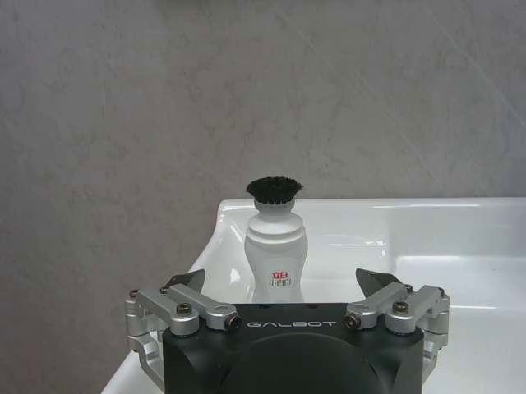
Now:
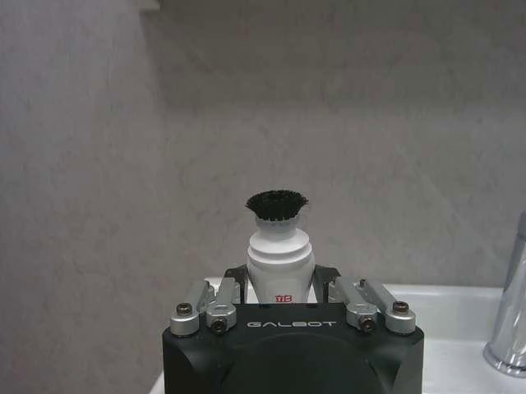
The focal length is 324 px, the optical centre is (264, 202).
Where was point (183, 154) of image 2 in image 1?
[191, 59]
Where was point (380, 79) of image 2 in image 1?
out of view
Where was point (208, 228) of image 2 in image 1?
[223, 145]
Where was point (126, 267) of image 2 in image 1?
[138, 193]
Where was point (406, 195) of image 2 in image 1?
[451, 91]
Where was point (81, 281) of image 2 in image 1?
[95, 211]
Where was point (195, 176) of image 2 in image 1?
[205, 85]
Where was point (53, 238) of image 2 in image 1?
[61, 166]
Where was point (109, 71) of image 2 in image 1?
out of view
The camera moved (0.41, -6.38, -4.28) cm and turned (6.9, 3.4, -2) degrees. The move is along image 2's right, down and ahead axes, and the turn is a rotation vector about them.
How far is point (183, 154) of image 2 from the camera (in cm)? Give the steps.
Same point in image 1: (191, 59)
Lens distortion: small
With the camera's turn undone = (191, 59) rotated by (-6.9, -3.4, 2) degrees = (178, 99)
Parallax in y = 99 - 154 = -55 px
Pixels from centre = 99 - 202 = -103 px
Depth = (focal length * move down - pixels from centre * move ahead) / parallax = (324 * (-6.38) - (-103) * (-4.28)) / (-55) = (-2067.12 - 440.84) / (-55) = -2507.96 / (-55) = 45.6 cm
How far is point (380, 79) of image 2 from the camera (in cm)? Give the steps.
Same point in image 1: out of view, so can't triangulate
Estimated depth ≈ 39.6 cm
